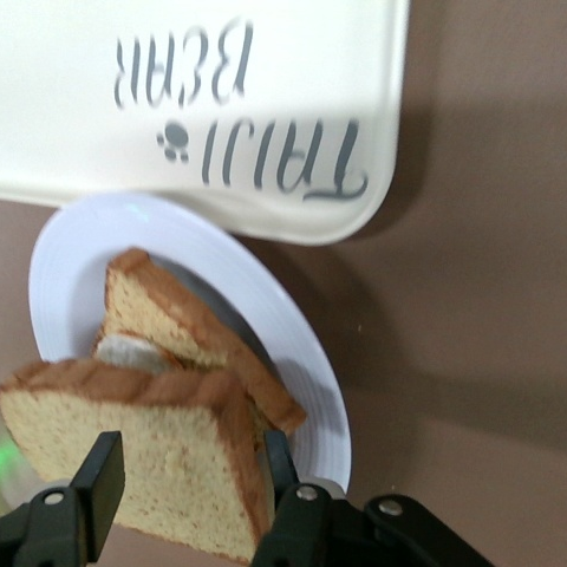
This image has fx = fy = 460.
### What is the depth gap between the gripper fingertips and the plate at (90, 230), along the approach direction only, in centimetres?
8.6 cm.

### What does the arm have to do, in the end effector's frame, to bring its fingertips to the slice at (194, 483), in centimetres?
0.1 cm to the left; 3.3 cm down; 3.6 cm forward.

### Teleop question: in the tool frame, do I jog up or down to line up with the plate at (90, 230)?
Up.

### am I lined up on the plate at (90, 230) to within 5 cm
No.

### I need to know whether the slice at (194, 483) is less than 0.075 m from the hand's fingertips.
Yes.

